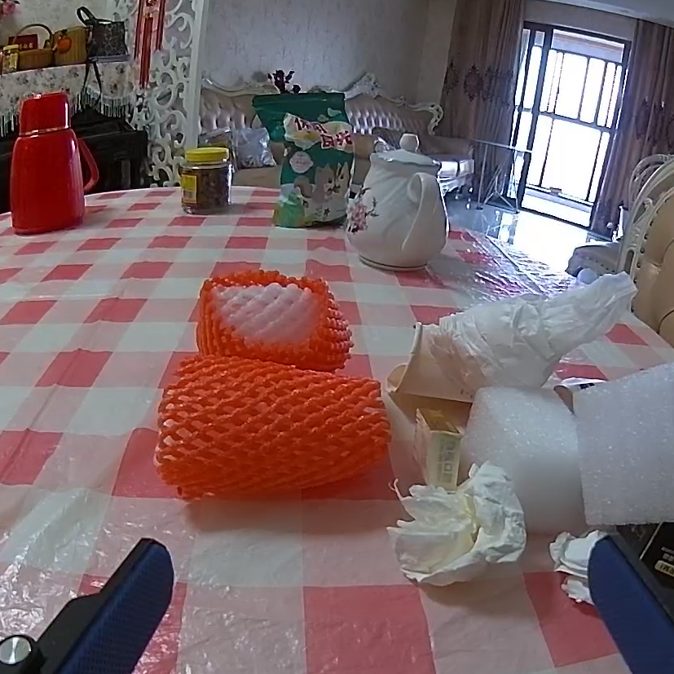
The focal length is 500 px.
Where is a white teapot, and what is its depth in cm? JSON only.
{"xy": [399, 213], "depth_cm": 55.7}
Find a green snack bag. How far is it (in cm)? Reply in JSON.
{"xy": [313, 129], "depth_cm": 67.4}
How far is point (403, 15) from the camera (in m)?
4.296
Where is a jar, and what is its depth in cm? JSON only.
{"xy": [204, 177], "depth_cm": 73.5}
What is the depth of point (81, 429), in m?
0.296
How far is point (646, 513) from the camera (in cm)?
19.3
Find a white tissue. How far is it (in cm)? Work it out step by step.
Position in the image: (467, 530)
Edges: (393, 548), (520, 507)
Apparent size = sqrt((520 - 393)^2 + (548 - 507)^2) = 133 px
Actual size: about 6.3 cm
Depth = focal length * actual size / apparent size = 500 * 6.3 / 133 = 23.7 cm
